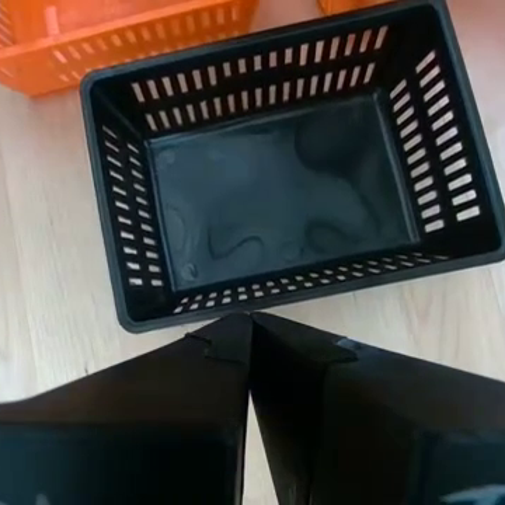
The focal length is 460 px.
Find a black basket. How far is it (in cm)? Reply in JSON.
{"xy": [295, 180], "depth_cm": 23.1}
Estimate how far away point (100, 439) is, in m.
0.038
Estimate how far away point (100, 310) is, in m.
0.236
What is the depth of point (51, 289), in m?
0.240
